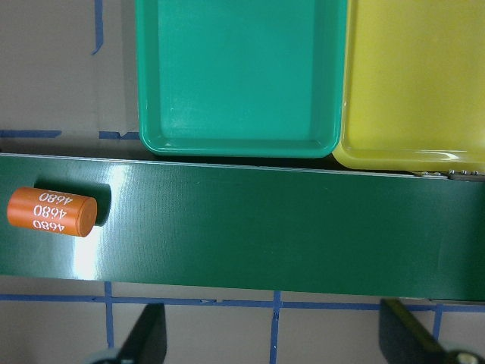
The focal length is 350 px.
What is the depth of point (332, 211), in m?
0.41
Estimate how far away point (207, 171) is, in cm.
40.8
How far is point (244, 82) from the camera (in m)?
0.45
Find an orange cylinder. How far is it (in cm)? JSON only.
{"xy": [35, 208], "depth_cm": 39.2}
